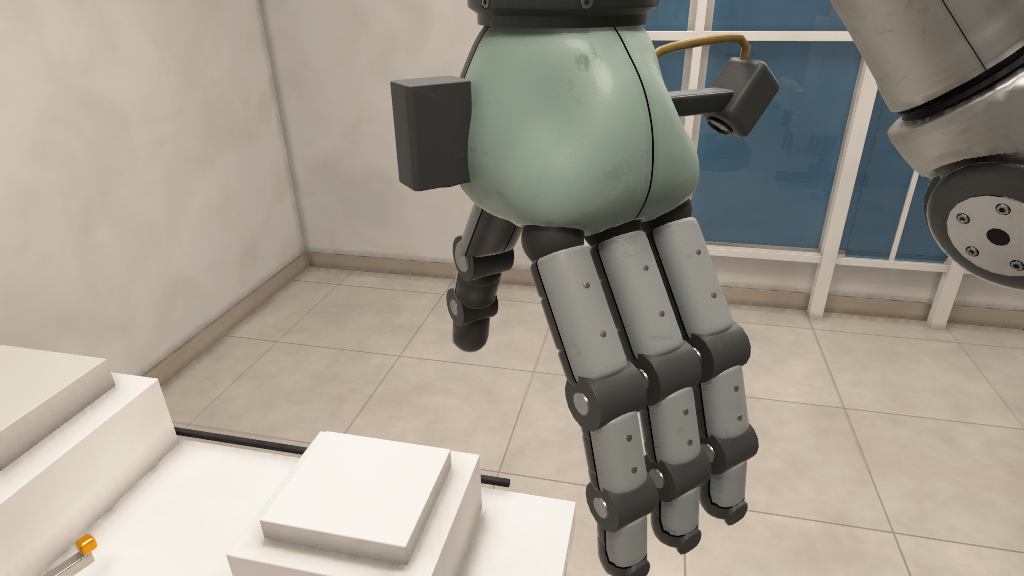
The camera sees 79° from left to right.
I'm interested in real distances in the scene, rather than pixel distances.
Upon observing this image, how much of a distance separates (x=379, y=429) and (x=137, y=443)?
53.92 inches

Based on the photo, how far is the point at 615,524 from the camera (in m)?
0.184

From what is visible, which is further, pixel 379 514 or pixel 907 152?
pixel 379 514

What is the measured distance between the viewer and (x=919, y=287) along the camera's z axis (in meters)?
2.867

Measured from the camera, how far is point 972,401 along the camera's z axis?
2.366 meters

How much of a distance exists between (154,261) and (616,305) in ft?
8.906

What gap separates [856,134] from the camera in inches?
100.59

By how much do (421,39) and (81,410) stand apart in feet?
7.859

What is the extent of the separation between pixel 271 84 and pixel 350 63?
1.473ft

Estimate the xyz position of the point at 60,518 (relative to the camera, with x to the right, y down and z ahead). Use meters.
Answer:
(-0.600, 0.306, 0.821)

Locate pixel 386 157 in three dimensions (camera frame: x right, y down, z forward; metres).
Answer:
(-0.646, -0.672, 3.180)

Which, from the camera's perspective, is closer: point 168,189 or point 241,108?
point 168,189

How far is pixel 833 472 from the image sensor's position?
204.4 centimetres

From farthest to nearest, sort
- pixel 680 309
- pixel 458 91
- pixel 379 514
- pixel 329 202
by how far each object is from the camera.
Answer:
1. pixel 329 202
2. pixel 379 514
3. pixel 680 309
4. pixel 458 91

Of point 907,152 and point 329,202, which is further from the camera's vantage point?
point 329,202

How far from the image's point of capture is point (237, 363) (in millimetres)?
2683

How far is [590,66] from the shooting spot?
0.173 metres

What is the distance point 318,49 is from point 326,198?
2.516 ft

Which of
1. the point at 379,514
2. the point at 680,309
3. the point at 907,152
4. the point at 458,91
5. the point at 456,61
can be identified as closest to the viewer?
the point at 458,91

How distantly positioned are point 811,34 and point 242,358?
2722 millimetres

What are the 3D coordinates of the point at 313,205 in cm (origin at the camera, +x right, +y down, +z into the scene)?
(-109.5, -45.5, 340.7)

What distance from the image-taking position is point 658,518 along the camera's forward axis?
0.204 metres

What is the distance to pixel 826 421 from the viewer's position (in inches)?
89.58
